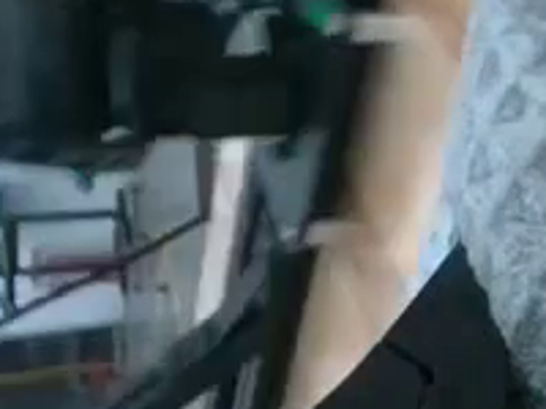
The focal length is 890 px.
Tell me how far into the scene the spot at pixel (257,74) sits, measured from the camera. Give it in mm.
Around 373 mm.

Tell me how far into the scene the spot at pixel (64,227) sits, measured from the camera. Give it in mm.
Around 4057 mm.

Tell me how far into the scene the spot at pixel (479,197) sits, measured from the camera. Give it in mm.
Around 86 mm.

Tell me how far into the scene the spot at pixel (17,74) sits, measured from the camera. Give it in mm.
Around 344 mm.

